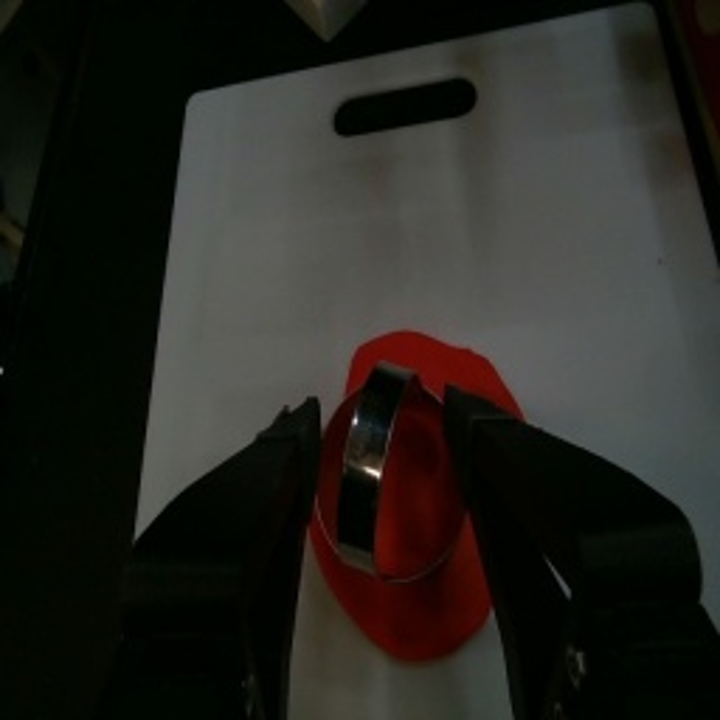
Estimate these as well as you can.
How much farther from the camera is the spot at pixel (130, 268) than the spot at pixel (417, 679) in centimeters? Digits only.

9.1

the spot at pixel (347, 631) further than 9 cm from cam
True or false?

True.

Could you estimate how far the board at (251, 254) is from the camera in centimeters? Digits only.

25.0

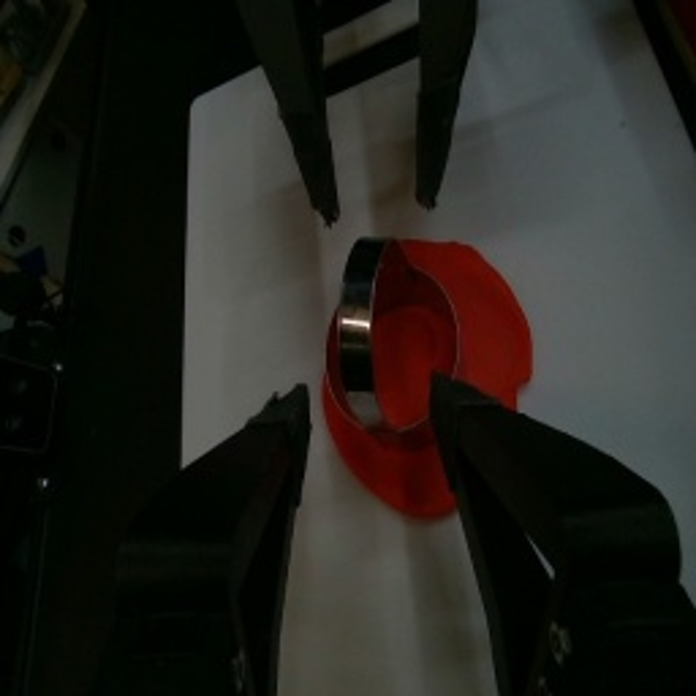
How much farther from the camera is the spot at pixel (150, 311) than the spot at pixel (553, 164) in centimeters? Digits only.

6.3

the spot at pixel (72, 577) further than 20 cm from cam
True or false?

True.

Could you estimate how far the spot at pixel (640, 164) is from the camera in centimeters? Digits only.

20.3

